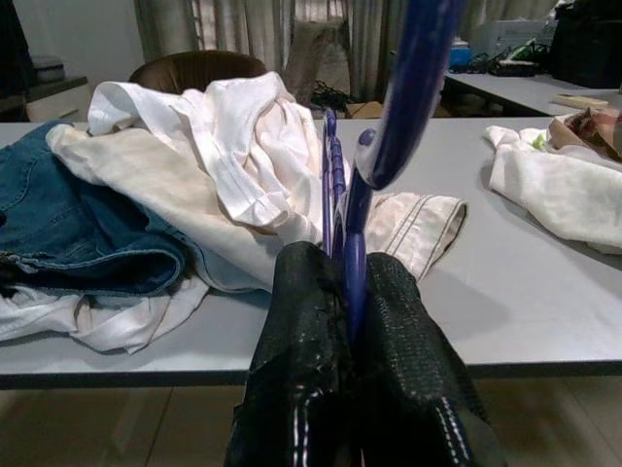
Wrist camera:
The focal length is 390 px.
Pick the nearer of pixel (478,166) and the purple bar located at (355,244).

the purple bar located at (355,244)

Find the distance between pixel (177,277) and the camera. Measure in centimeters.

30.1cm

Tell me how far into the scene pixel (226,196) sits, measured from the camera. Measure in centimeters.

30.1cm

